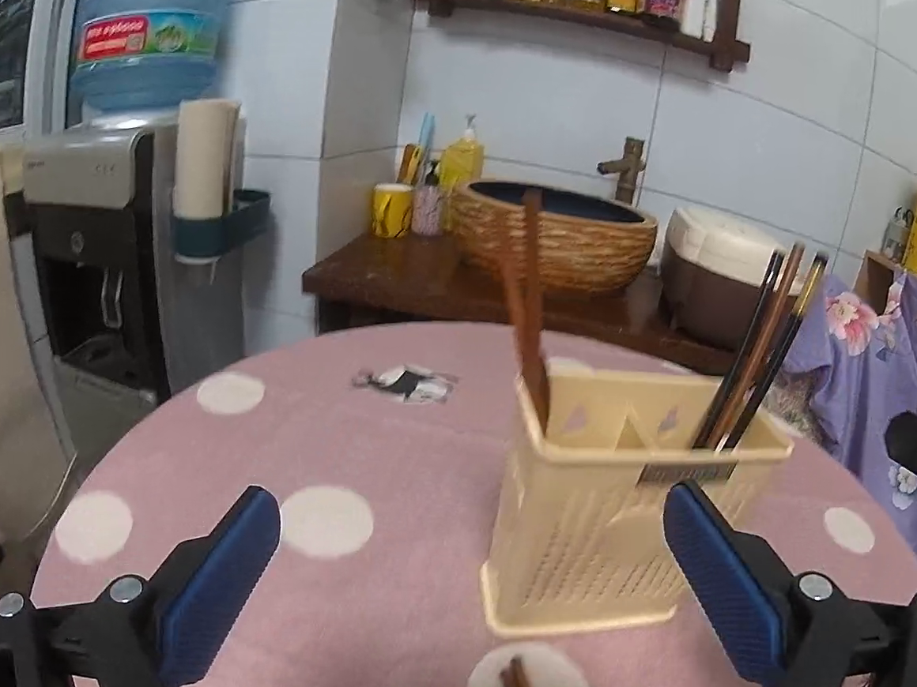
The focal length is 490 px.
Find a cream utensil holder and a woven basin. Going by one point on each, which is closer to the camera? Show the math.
Cream utensil holder: at (578, 558), depth ≈ 22.9 cm
Woven basin: at (595, 245), depth ≈ 72.0 cm
Comparison: 22.9 < 72.0
Closer to the camera: cream utensil holder
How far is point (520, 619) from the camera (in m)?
0.259
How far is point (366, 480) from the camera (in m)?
0.375
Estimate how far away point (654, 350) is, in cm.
72.0
